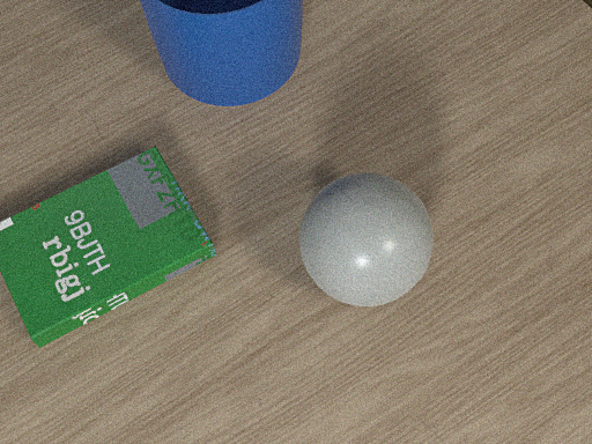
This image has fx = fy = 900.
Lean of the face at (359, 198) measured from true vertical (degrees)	77
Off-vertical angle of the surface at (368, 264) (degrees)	43
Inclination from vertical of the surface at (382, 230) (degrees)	68
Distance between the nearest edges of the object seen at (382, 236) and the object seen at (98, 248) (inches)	1.6
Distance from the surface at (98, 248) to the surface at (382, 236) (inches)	5.2
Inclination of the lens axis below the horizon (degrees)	63
